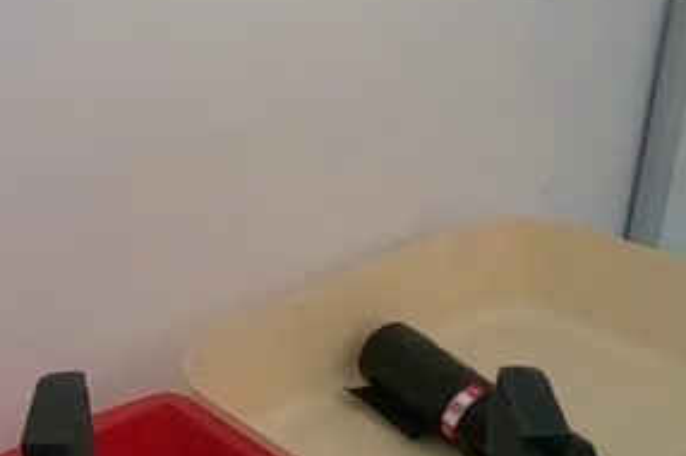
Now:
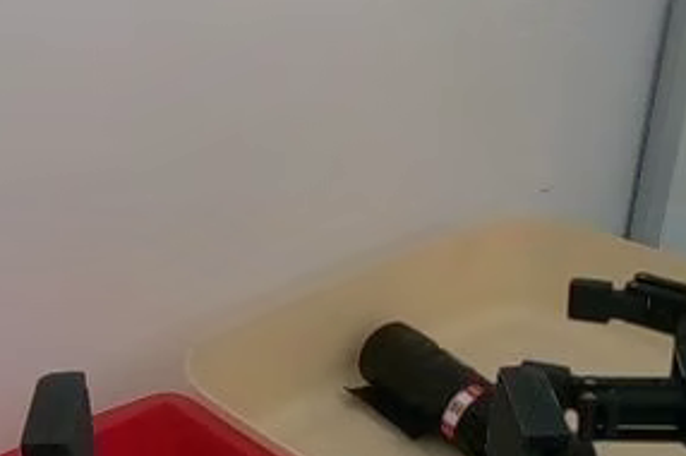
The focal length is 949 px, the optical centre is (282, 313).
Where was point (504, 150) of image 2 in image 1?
[504, 149]
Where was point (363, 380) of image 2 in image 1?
[362, 380]
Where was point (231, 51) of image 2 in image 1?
[231, 50]
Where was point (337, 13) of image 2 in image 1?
[336, 12]
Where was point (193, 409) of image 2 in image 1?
[192, 409]
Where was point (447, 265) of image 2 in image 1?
[446, 265]
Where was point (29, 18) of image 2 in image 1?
[29, 16]
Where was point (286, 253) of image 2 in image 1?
[285, 252]
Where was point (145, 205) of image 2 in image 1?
[144, 204]
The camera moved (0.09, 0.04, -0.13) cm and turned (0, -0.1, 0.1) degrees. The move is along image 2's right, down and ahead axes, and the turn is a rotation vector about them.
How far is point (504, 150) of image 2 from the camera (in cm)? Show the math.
Same point in image 1: (504, 149)
Lens distortion: small
Corrected for the turn = (504, 149) rotated by (0, 0.1, -0.1) degrees = (505, 149)
Shift in x = 505 − 504 = 1 px, too small to triangulate
Depth by eye ≈ 77.0 cm
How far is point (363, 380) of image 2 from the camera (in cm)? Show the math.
Same point in image 1: (362, 380)
Lens distortion: small
Corrected for the turn = (362, 380) rotated by (0, 0.1, -0.1) degrees = (364, 380)
Shift in x = 364 − 363 = 1 px, too small to triangulate
Depth by eye ≈ 69.3 cm
